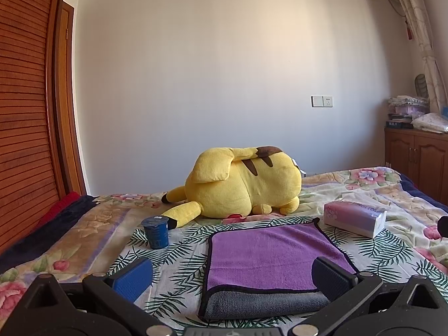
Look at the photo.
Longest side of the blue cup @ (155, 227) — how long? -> around 7.6 centimetres
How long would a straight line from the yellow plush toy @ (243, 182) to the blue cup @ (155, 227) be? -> around 32.6 centimetres
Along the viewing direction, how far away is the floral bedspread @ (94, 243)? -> around 58.6 centimetres
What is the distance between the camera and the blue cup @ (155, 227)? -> around 54.0 centimetres
